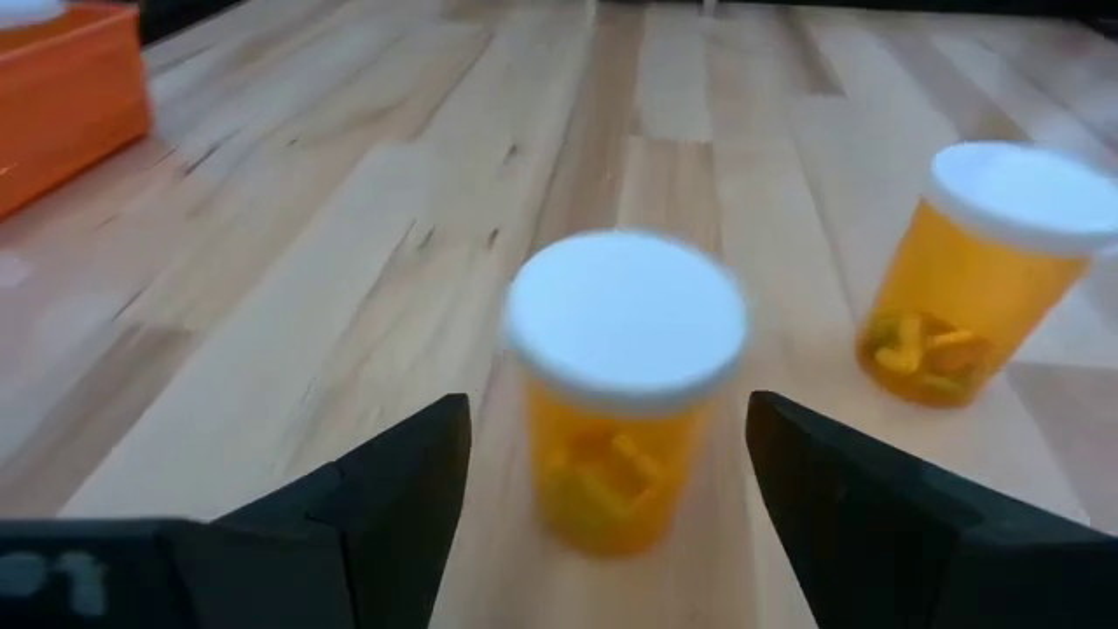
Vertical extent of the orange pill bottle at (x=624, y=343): 0.07 meters
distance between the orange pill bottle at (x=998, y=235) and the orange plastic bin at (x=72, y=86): 0.35 meters
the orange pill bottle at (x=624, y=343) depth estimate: 0.10 meters
